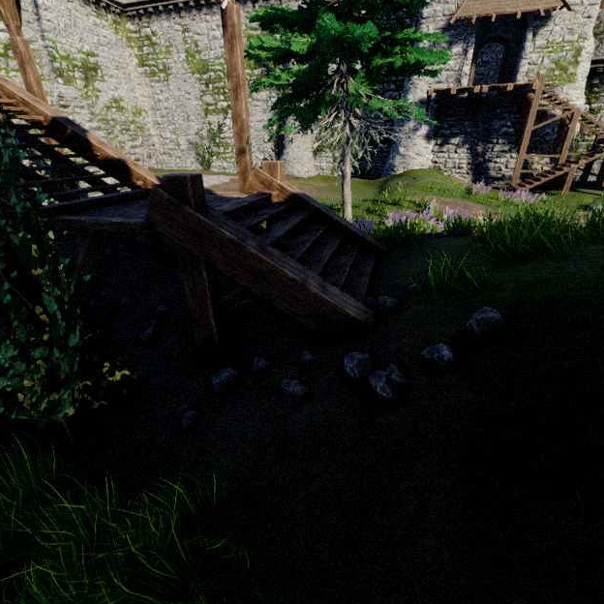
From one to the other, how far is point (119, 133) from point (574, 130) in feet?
113

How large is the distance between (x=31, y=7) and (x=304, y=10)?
14543mm

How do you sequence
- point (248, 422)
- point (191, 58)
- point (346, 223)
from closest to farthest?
1. point (248, 422)
2. point (346, 223)
3. point (191, 58)

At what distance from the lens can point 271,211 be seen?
540cm

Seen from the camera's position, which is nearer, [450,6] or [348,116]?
[348,116]

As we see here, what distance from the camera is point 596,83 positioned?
20.3 metres

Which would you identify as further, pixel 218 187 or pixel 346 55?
pixel 218 187

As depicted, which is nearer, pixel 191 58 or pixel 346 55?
pixel 346 55

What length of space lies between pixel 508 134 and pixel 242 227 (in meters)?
24.8

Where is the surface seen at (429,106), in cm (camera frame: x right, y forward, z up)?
(893, 2157, 1373)

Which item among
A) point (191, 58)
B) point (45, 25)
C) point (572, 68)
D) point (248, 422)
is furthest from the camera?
point (191, 58)

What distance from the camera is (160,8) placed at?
26.0 meters

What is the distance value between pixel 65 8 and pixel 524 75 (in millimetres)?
32462

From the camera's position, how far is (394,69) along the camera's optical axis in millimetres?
8061

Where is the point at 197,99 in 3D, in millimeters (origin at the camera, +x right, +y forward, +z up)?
(-9700, 28678, 18857)

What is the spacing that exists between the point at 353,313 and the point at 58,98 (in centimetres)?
1933

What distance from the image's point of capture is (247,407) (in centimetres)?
339

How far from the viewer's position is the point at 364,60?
852 cm

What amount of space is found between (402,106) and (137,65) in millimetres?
32317

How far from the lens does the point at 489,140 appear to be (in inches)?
845

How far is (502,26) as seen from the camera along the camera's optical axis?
1935 centimetres

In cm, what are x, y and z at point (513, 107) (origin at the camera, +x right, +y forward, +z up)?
(1405, 2037, 1292)

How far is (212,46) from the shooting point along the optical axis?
26.4 m
